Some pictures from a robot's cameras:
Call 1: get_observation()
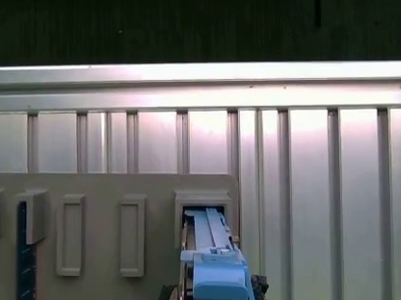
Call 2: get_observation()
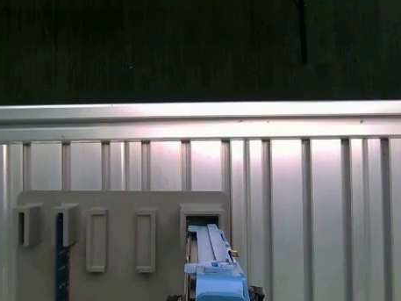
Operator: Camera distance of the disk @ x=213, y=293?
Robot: approximately 12.3 centimetres
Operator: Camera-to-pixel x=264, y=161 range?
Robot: approximately 34.9 centimetres
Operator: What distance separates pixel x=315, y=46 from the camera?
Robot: approximately 120.2 centimetres
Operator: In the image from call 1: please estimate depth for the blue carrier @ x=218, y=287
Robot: approximately 12.5 centimetres
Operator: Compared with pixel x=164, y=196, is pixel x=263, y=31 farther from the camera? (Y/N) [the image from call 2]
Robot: Y
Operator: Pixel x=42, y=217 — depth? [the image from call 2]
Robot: approximately 32.6 centimetres
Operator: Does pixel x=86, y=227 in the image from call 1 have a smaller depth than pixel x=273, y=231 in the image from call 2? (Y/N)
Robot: Y
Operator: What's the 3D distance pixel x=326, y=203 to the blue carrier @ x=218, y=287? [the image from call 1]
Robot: approximately 20.3 centimetres
